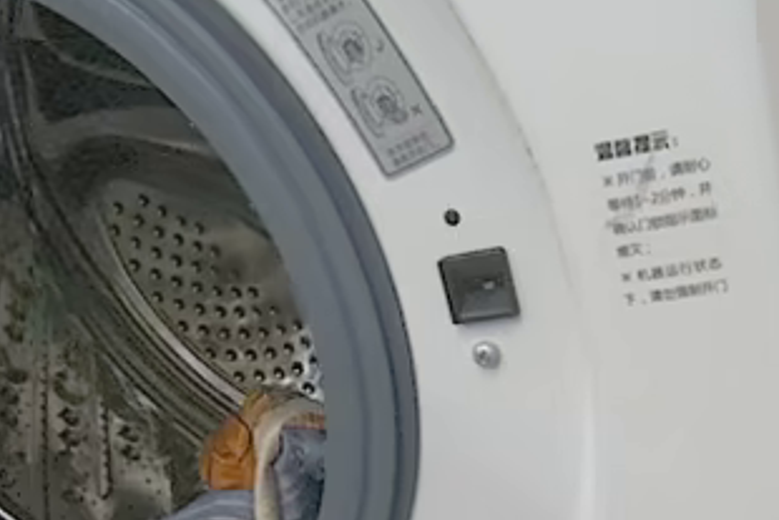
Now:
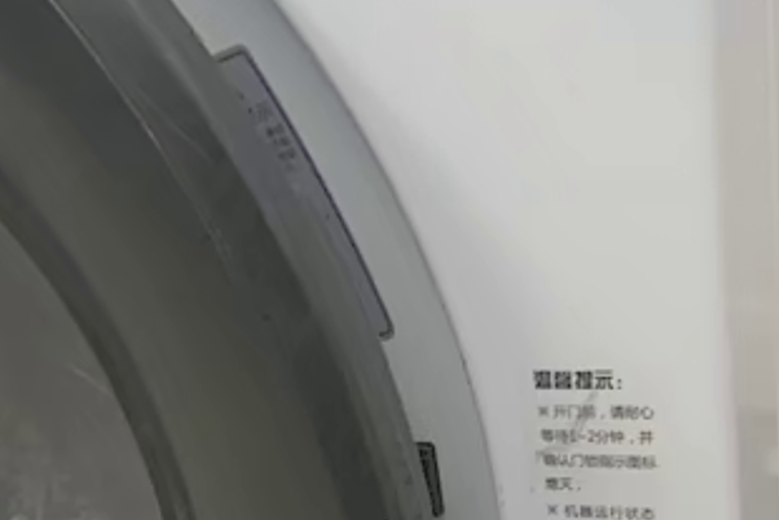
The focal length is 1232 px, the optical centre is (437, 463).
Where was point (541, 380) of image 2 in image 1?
[603, 152]
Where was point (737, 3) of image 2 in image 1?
out of view
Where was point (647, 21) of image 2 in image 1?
out of view
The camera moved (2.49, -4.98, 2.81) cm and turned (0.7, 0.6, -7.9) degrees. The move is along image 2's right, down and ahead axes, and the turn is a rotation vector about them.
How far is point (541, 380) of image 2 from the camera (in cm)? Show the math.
Same point in image 1: (603, 152)
Lens distortion: small
Corrected for the turn = (603, 152) rotated by (-0.7, -0.6, 7.9) degrees = (629, 193)
Disparity in y = 193 - 380 = -187 px
Pixels from centre = 193 - 463 = -270 px
Depth = (focal length * move down - pixels from centre * move ahead) / disparity = (1232 * (-4.98) - (-270) * 2.81) / (-187) = (-6135.36 - (-758.7)) / (-187) = -5376.66 / (-187) = 28.8 cm
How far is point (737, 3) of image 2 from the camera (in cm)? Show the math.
Same point in image 1: out of view, so can't triangulate
Estimated depth: about 25.4 cm
